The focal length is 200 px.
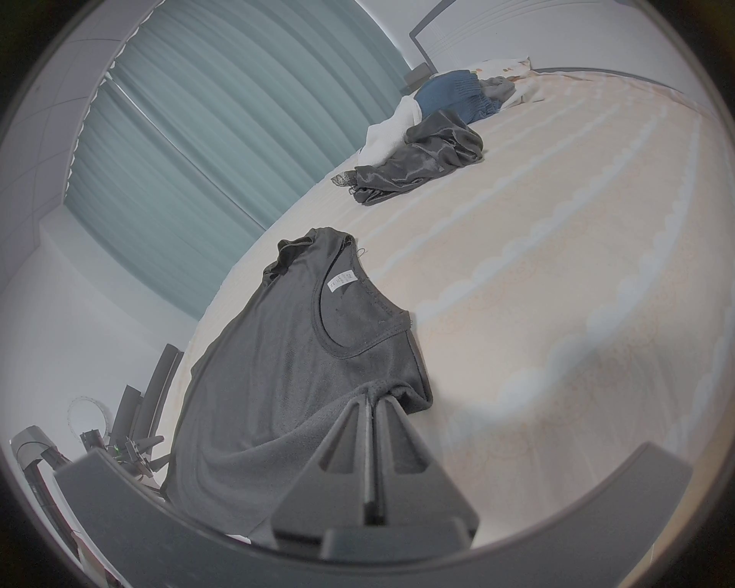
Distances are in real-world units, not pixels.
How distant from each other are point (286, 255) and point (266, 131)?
1433 mm

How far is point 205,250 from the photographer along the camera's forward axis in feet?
5.033

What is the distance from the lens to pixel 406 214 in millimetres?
237

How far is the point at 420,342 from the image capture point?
129mm

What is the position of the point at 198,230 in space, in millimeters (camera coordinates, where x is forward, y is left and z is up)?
(1404, 1512, 574)

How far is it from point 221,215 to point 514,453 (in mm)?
2012

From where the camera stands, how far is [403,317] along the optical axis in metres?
0.140

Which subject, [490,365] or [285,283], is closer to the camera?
[490,365]

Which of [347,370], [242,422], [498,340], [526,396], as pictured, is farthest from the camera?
[242,422]

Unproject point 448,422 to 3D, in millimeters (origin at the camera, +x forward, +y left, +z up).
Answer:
(90, -43, -68)

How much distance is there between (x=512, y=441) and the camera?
2.61 inches

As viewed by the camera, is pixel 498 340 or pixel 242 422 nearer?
pixel 498 340

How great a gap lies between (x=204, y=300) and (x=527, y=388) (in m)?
2.645

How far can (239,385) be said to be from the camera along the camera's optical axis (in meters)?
0.237

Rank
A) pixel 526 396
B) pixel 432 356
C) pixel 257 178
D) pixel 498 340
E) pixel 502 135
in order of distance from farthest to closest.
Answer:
pixel 257 178 > pixel 502 135 > pixel 432 356 > pixel 498 340 > pixel 526 396

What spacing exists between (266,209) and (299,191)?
32.1 centimetres

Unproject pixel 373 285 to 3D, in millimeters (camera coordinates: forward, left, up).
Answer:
(193, -7, 9)

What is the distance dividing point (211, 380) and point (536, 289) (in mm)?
504

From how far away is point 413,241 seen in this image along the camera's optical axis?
7.77 inches

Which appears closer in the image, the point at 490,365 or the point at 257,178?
the point at 490,365

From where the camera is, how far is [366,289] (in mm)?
193

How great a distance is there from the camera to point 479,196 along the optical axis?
176mm
